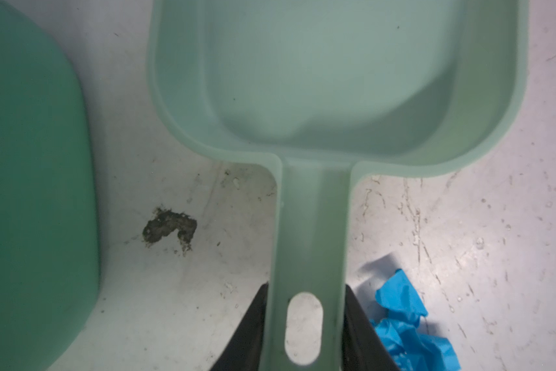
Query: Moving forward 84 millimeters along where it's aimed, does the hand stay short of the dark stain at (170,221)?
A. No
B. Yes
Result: A
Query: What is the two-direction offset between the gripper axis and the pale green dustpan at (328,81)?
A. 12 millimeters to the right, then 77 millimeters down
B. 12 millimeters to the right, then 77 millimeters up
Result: B
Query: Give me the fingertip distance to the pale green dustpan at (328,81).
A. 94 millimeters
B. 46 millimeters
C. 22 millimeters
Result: A
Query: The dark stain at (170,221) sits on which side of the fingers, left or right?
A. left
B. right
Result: A
